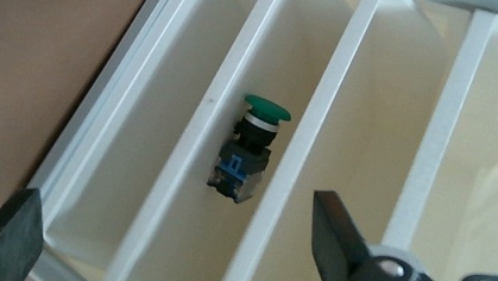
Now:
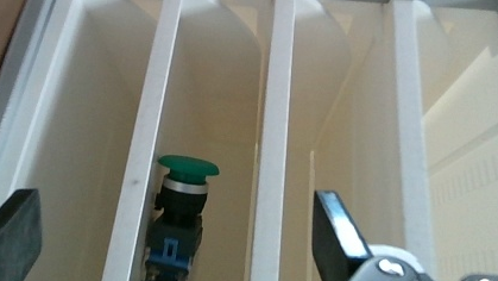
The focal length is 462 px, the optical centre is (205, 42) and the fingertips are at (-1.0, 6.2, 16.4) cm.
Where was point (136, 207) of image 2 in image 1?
[206, 117]
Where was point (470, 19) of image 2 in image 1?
out of view
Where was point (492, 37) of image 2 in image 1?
out of view
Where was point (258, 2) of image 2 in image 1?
out of view
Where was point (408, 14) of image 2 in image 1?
[484, 27]
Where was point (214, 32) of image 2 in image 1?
[321, 6]
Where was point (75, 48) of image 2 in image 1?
out of view
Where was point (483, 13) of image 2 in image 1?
out of view
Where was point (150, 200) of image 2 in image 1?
[229, 122]
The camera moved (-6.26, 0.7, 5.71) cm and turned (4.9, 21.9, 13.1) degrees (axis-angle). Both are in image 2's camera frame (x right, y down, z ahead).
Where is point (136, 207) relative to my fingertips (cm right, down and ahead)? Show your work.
Same point in image 1: (206, 117)
Lens distortion: small
With the camera's turn undone = (206, 117) rotated by (-4.9, -21.9, -13.1) degrees = (45, 184)
Parallax in x = 45 - 136 = -91 px
Pixels from centre = 45 - 205 = -160 px
Depth = (focal length * move right - pixels from centre * move ahead) / parallax = (462 * (-6.26) - (-160) * 5.71) / (-91) = (-2892.12 - (-913.6)) / (-91) = -1978.52 / (-91) = 21.7 cm
Right of the camera = (x - centre x) * depth / focal length = (136 - 205) * 21.7 / 462 = -3.2 cm
Down from the camera = (y - centre y) * depth / focal length = (207 - 42) * 21.7 / 462 = 7.8 cm
From the fingertips = (right, down, depth) - fingertips = (-3.2, 7.8, 21.7) - (-1.0, 6.2, 16.4) = (-2.2, 1.6, 5.3) cm
Would closing now pinch that exact spot? no
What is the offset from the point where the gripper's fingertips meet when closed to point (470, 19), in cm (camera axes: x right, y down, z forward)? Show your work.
Same point in image 1: out of view, so can't triangulate
Depth by eye ≈ 27.6 cm
Right of the camera = (x - centre x) * depth / focal length = (470 - 205) * 27.6 / 462 = 15.8 cm
Down from the camera = (y - centre y) * depth / focal length = (19 - 42) * 27.6 / 462 = -1.4 cm
From the fingertips = (right, down, depth) - fingertips = (15.8, -1.4, 27.6) - (-1.0, 6.2, 16.4) = (16.8, -7.6, 11.2) cm
Would closing now pinch that exact spot? no
